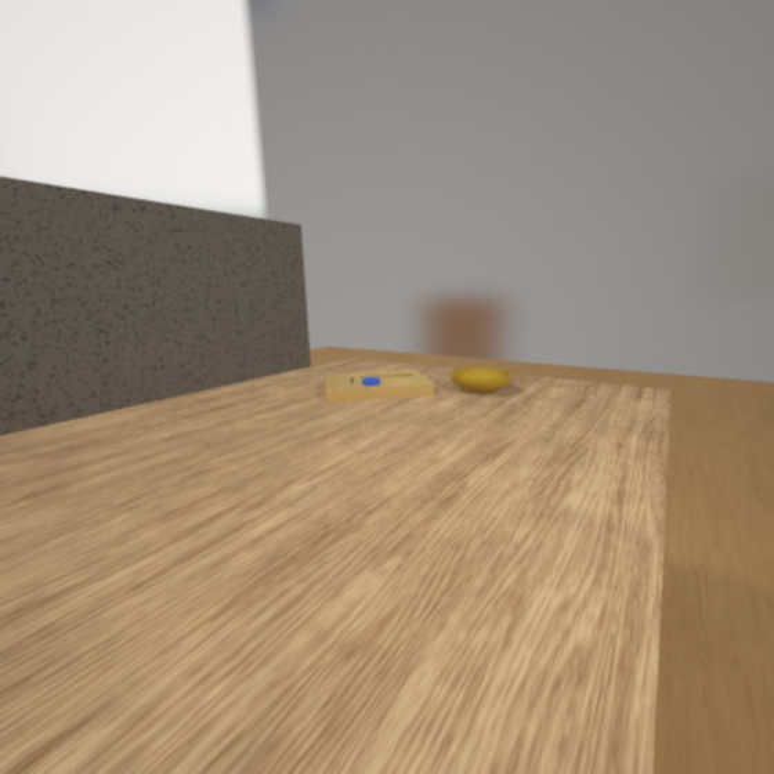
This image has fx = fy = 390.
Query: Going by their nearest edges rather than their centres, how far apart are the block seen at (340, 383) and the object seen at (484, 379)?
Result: 42 mm.
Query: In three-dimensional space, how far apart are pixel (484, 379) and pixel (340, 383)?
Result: 275 mm.
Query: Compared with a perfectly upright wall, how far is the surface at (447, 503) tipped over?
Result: 90 degrees.
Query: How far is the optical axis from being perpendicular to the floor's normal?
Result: 14 degrees.
